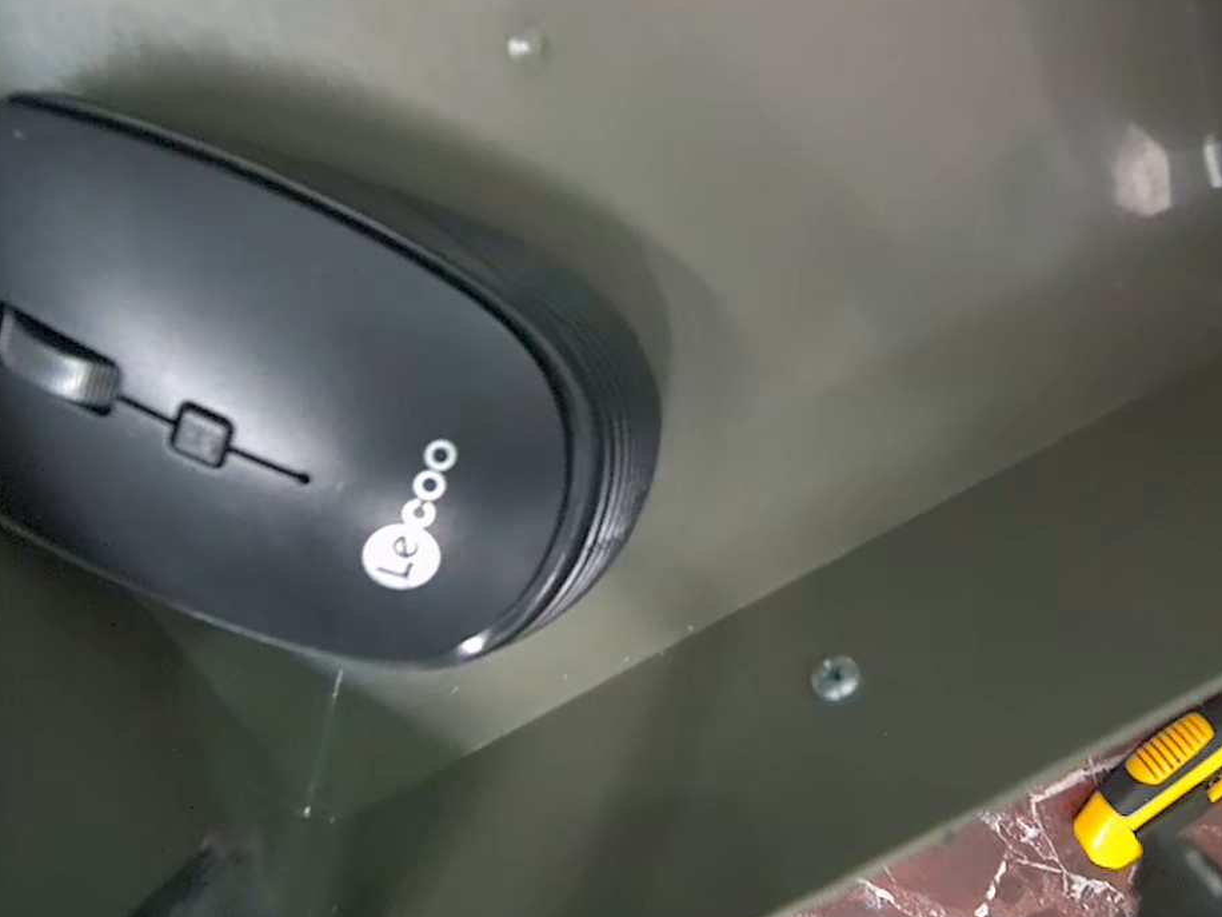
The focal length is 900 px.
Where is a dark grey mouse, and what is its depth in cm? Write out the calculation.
Position in the image: (258, 382)
Edges: (185, 610), (327, 183)
Apparent size = sqrt((327 - 185)^2 + (610 - 183)^2) = 450 px
Physical size ≈ 5.6 cm
Distance = focal length * physical size / apparent size = 900 * 5.6 / 450 = 11.2 cm
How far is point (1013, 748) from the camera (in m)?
0.12
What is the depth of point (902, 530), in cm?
16.1
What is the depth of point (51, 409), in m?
0.11
